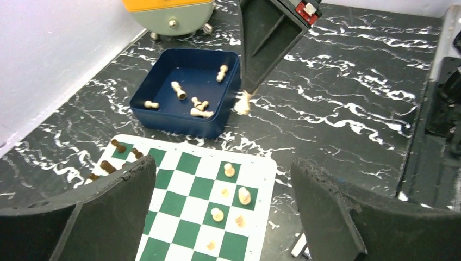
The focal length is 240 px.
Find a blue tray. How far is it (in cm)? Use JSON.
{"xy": [187, 66], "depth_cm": 56.7}
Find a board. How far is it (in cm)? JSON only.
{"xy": [181, 228], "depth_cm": 35.7}
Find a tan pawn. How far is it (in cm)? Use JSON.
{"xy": [229, 171], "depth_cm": 38.9}
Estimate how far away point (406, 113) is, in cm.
40.8
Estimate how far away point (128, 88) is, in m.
0.567
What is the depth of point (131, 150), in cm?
42.5
